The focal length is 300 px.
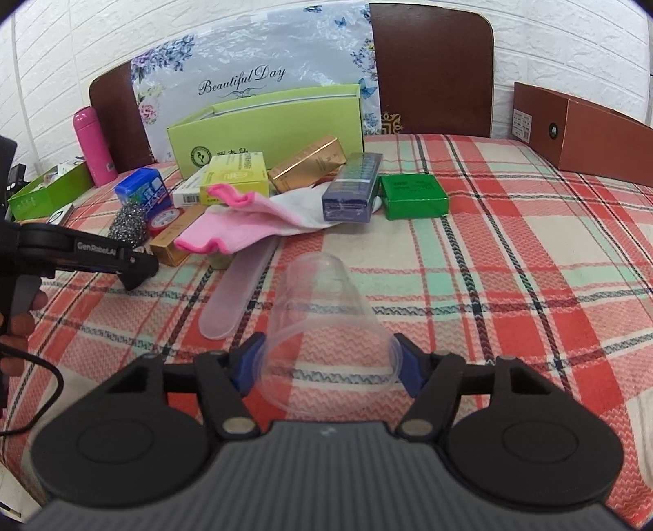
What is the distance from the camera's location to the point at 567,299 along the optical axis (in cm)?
17.7

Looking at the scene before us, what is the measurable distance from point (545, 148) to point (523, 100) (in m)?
0.109

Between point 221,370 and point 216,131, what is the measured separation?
0.377 metres

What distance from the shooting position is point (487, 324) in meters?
0.174

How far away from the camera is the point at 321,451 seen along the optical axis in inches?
1.94

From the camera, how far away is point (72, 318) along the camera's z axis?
0.211 m

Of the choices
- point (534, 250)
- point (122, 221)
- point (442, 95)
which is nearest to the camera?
point (534, 250)

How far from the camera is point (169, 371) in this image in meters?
0.080

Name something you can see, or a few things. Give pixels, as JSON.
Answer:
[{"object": "clear plastic cup", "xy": [326, 322]}]

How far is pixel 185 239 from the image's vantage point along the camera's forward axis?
220 mm

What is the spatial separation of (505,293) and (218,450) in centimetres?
20.9

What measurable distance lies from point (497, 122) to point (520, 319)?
1.539ft

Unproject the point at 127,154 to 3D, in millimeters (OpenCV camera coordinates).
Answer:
(-465, -258, 566)

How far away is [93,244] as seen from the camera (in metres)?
0.147

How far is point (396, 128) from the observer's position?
1.614ft

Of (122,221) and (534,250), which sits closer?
(534,250)

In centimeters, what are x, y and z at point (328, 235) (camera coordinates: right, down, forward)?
(0.2, -2.5, 26.9)

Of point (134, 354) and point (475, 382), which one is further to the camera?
point (134, 354)
